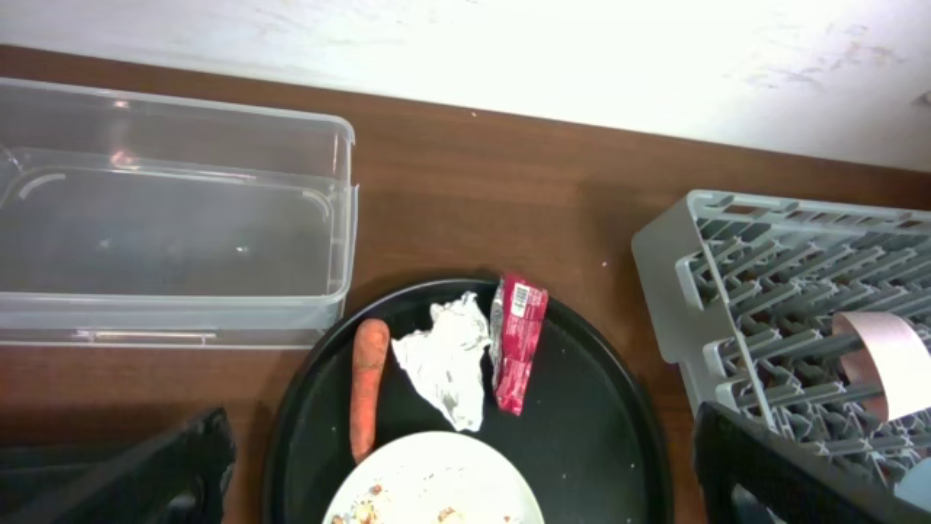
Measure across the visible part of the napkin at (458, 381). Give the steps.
Physical span ≈ 11.9 cm
Opposite edges: (429, 311), (478, 429)
Span in pixels = √((478 − 429)² + (429 − 311)²) = 128 px
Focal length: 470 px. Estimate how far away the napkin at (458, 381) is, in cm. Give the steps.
Distance = focal length × physical span ÷ span in pixels = 470 × 11.9 ÷ 128 = 43.7 cm
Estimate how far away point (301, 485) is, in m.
0.382
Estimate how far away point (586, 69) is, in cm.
60.2
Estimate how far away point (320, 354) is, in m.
0.417
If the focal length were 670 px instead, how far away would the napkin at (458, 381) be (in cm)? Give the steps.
Distance = focal length × physical span ÷ span in pixels = 670 × 11.9 ÷ 128 = 62.3 cm
